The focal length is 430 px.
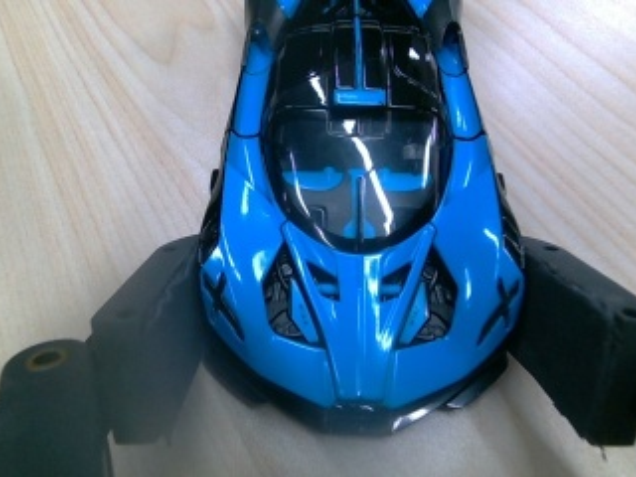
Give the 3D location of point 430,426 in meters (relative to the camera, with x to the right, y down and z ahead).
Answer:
(0.024, 0.041, 0.093)

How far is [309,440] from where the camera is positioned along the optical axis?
3.62 inches

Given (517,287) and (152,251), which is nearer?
(517,287)

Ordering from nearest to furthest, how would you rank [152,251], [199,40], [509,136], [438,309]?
[438,309]
[152,251]
[509,136]
[199,40]

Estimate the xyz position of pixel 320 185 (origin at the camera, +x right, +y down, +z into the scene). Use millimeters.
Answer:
(1, -9, 78)

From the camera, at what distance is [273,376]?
7.0cm

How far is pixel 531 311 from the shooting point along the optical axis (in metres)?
0.080

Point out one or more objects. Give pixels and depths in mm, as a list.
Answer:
- shiny blue toy car (356,199): 77 mm

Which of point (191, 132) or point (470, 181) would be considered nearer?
point (470, 181)

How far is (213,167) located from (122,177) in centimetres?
2.7

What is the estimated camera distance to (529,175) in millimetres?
127

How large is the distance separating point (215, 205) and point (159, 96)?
8.5 cm

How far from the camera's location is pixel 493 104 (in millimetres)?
142

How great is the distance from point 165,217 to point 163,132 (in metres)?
0.033

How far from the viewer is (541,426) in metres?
0.093

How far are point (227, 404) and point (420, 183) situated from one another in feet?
0.207

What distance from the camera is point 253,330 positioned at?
72 mm

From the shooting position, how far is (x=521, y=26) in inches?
6.42
